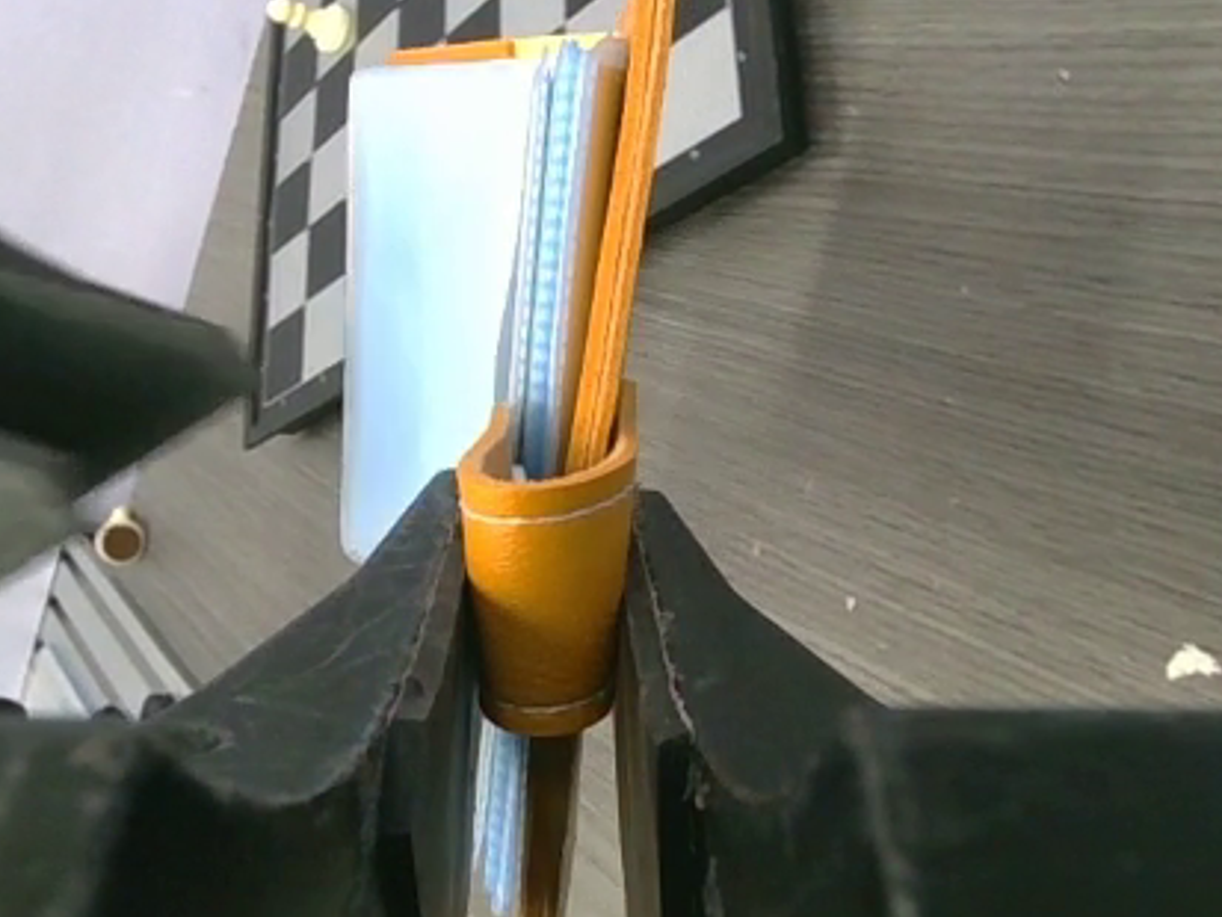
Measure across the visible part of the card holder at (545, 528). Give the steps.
True size ≈ 1.5 cm
Opposite edges: (466, 560), (628, 560)
Size in the image = 628 − 466 = 162 px
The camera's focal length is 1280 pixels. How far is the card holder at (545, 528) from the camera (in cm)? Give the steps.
Distance = focal length × true size ÷ size in the image = 1280 × 1.5 ÷ 162 = 11.9 cm
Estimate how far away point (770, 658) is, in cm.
9.2
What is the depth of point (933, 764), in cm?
3.9
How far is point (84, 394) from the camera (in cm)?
24.9
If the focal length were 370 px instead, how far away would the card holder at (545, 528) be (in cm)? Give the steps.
Distance = focal length × true size ÷ size in the image = 370 × 1.5 ÷ 162 = 3.4 cm
